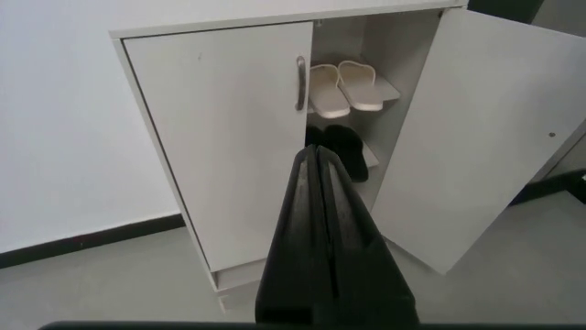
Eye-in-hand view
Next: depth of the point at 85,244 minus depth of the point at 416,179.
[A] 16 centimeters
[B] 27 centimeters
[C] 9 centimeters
[B]
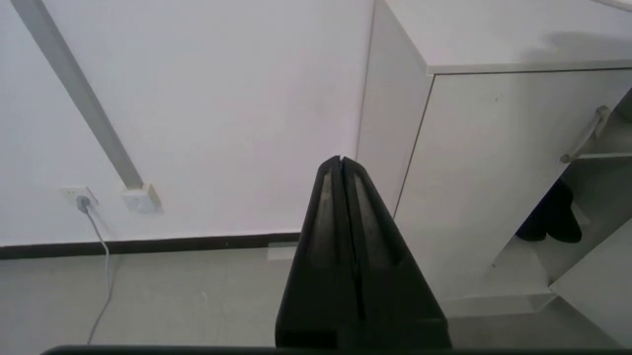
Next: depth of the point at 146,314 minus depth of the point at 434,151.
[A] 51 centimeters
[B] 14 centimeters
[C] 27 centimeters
[A]
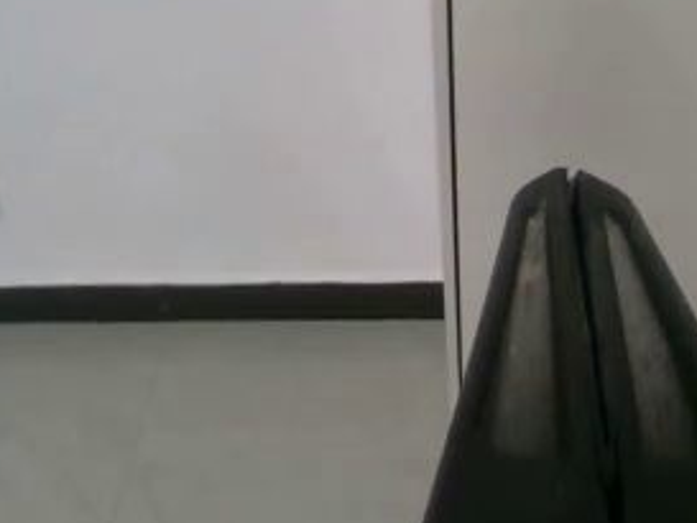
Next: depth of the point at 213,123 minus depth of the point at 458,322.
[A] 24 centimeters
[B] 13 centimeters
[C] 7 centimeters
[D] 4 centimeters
[A]
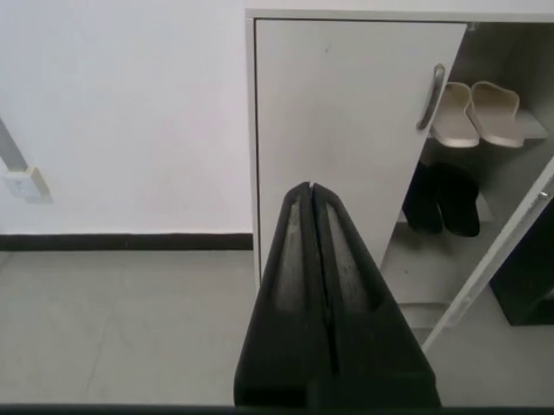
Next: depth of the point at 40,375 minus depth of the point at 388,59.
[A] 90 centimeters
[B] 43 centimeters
[B]
